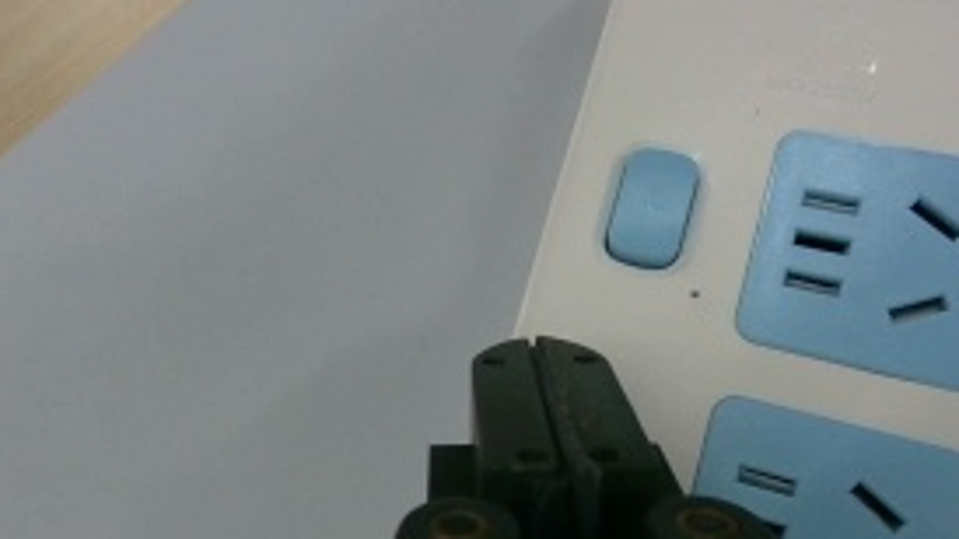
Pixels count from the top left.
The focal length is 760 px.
Q: If the arms must not cross, with one working from the image's left and the other from its right, which object goes to the right arm, the blue socket or the blue switch? Format: JSON
A: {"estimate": "the blue socket"}
Q: Which word should go in the gap of 'in real life, the blue socket is ___ than the blue switch', smaller or bigger? Format: JSON
A: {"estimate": "bigger"}
Q: The blue switch is bigger than the blue socket in real life: true or false? Format: JSON
A: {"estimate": "false"}
Q: If the box drawn around the blue switch is expanded until it covers the blue socket too, which vertical edge of the box stays where it was, the left or right one? Format: JSON
A: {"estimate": "left"}
